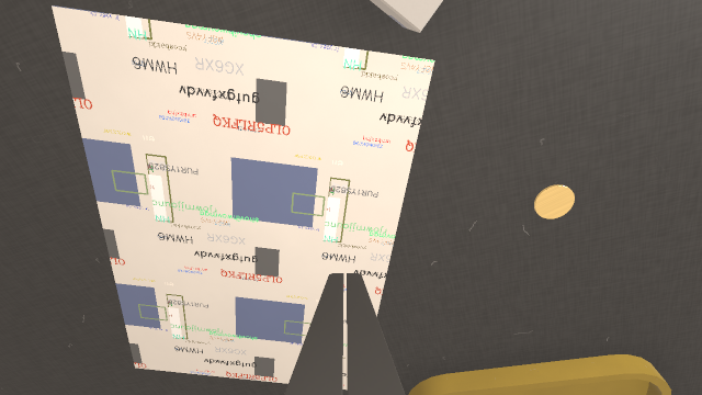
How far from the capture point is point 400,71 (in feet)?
0.663

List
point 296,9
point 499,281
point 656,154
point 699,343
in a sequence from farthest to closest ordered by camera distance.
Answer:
point 699,343 → point 499,281 → point 656,154 → point 296,9

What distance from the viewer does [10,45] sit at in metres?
0.200

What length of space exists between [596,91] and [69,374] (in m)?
0.485

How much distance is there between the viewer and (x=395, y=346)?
30.7 cm

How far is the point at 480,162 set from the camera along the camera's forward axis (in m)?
0.227

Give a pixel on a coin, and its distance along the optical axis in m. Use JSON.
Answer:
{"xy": [554, 201], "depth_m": 0.236}

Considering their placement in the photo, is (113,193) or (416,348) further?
(416,348)

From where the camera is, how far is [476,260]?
263mm

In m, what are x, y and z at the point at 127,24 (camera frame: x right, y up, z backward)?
(-0.122, 0.095, -0.194)

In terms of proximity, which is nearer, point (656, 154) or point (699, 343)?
point (656, 154)

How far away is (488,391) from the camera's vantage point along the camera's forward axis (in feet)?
0.997

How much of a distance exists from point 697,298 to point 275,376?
354mm

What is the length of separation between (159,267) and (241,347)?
0.101 meters

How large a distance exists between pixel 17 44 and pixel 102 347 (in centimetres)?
25.0

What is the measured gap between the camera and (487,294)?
0.278 metres

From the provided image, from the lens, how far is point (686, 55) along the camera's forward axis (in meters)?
0.195

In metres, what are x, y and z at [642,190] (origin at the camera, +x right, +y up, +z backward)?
(0.192, 0.005, -0.233)
